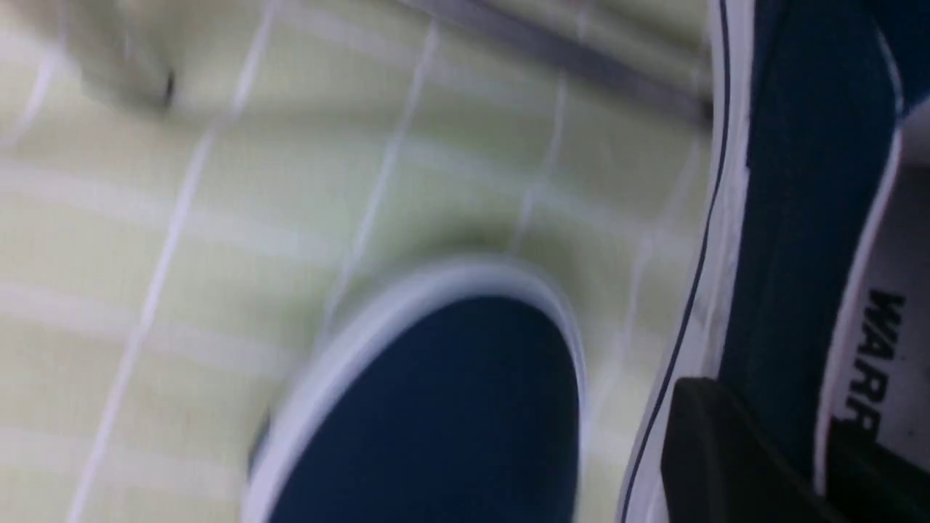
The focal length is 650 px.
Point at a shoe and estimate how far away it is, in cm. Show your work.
Pixel: (421, 433)
Edge pixels: (290, 390), (582, 390)
Size in the image = 582 - 290 = 292 px
Actual size: about 9.5 cm
Distance = focal length * actual size / size in the image = 650 * 9.5 / 292 = 21.1 cm
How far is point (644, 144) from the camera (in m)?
0.235
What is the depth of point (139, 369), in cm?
18.8
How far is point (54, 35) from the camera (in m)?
0.179
